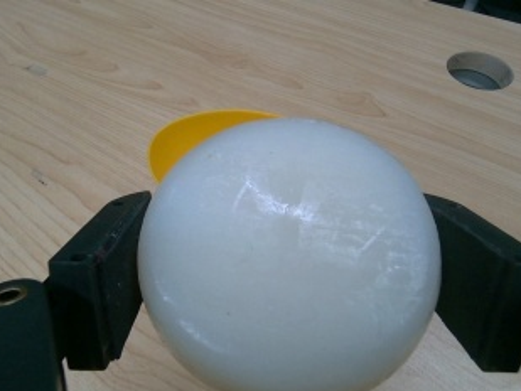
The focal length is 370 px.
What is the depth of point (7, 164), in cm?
25.3
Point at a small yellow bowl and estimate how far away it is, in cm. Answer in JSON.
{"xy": [196, 127], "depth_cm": 19.5}
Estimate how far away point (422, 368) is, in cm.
17.2
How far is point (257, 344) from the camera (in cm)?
6.9
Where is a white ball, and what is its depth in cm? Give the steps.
Position in the image: (290, 251)
Endpoints: (139, 260), (439, 260)
Apparent span = 439 - 139 = 300 px
Real span ≈ 6.4 cm
Distance = focal length × real span / apparent span = 370 × 6.4 / 300 = 7.9 cm
